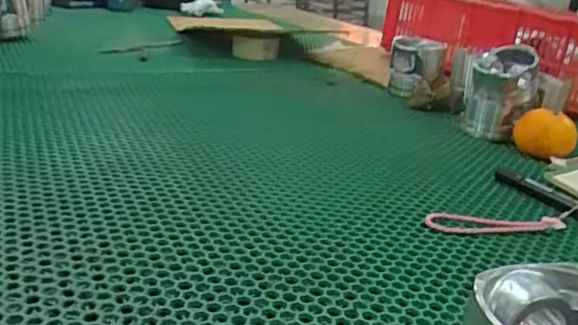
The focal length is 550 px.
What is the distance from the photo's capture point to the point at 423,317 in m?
0.37

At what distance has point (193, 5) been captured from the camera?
1.64 m

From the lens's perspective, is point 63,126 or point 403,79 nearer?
point 63,126

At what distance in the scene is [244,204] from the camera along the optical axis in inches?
19.73

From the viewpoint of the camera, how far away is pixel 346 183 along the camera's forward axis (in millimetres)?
569

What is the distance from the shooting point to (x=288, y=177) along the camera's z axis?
1.856 feet

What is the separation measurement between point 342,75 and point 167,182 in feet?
1.98

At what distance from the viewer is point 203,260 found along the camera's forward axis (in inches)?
16.03

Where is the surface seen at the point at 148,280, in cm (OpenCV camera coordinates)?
(-9.6, 8.1, 37.8)

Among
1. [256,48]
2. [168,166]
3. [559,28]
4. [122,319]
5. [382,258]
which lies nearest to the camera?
[122,319]

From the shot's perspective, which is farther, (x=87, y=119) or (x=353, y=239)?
(x=87, y=119)

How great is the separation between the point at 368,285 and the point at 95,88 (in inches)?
22.22

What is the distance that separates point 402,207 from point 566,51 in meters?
0.54

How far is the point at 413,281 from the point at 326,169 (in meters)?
0.21

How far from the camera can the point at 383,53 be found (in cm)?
124.1

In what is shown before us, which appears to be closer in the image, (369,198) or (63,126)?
(369,198)

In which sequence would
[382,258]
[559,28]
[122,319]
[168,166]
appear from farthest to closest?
[559,28] → [168,166] → [382,258] → [122,319]

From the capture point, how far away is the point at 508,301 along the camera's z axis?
260 millimetres

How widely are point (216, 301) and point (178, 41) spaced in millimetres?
948

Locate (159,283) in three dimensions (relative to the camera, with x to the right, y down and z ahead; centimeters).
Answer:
(-8.8, 8.3, 37.5)

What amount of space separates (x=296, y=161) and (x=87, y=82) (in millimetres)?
371

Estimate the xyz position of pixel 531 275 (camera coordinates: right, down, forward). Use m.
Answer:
(0.120, 0.056, 0.273)

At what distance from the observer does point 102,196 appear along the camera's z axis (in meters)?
0.49
